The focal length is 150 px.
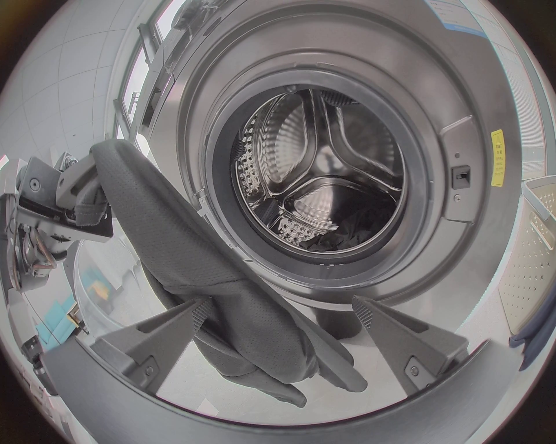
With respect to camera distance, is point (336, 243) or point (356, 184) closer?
point (336, 243)

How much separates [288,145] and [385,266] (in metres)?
0.416

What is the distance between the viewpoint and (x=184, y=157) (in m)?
0.237

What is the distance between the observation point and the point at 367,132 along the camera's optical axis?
31.7cm

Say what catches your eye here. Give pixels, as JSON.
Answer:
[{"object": "garment", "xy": [192, 254]}]

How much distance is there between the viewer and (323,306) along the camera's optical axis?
0.274 meters

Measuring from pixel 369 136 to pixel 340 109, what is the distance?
0.100 metres

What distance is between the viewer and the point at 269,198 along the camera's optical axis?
1.795 feet

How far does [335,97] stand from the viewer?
13.7 centimetres

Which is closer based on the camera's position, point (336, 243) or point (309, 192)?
point (336, 243)

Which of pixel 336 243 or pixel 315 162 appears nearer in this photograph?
pixel 336 243

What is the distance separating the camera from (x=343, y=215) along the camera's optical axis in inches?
18.72

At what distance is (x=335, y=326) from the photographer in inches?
11.93

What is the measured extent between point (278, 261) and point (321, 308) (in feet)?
0.446

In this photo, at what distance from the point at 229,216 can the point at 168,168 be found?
180 millimetres

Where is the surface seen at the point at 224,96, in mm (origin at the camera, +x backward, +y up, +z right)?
(-148, 156, -67)

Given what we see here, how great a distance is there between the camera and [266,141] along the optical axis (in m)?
0.464

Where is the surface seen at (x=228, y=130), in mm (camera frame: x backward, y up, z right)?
(-187, 129, -70)
